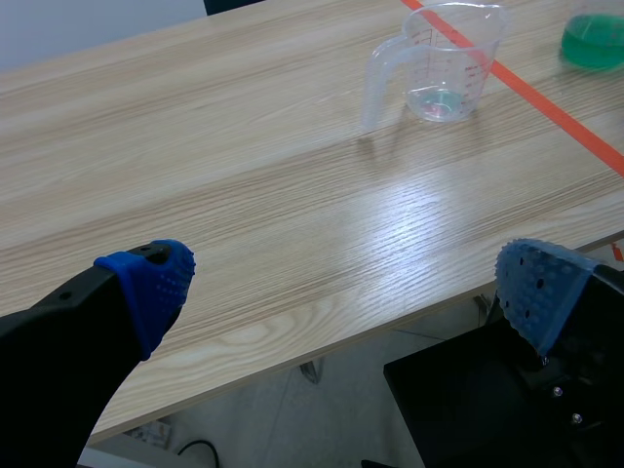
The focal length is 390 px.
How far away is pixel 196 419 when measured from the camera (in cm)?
92.5

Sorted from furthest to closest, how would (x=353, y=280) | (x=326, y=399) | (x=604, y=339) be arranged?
(x=326, y=399)
(x=353, y=280)
(x=604, y=339)

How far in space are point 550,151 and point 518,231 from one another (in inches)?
4.20

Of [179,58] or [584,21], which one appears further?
[179,58]

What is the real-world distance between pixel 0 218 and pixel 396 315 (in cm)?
40.4

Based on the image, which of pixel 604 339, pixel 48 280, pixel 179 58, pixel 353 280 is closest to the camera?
pixel 604 339

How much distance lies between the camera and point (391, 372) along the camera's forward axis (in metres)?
0.484

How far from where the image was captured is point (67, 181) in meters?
0.412

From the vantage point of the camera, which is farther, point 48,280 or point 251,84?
point 251,84

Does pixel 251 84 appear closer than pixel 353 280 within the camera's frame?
No

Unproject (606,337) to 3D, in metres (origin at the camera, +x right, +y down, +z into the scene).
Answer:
(0.058, 0.019, 0.075)

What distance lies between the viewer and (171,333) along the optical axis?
0.963ft

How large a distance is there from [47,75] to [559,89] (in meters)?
0.679

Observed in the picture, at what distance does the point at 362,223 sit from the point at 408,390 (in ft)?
0.820

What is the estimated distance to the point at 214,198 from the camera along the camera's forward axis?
374 millimetres

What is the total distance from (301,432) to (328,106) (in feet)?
2.442

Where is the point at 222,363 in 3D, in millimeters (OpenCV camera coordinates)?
(-67, 88, 276)

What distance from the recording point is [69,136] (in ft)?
1.509

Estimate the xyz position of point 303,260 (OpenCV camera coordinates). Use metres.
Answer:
(-0.009, 0.016, 0.320)

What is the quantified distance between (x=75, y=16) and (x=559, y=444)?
977 mm

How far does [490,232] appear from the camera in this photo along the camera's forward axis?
0.315 meters

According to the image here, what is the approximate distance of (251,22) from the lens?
58.5 centimetres

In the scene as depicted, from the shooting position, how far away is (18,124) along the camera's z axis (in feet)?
1.600
